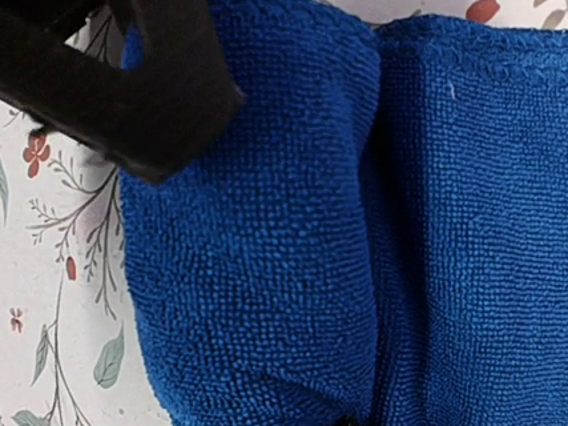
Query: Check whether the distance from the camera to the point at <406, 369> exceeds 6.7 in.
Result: Nope
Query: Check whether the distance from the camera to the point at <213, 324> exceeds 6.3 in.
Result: Nope
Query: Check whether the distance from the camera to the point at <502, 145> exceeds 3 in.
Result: Yep
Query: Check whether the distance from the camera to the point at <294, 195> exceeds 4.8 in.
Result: Nope
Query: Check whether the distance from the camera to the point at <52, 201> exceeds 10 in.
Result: Nope
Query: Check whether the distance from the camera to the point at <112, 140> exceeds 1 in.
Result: Yep
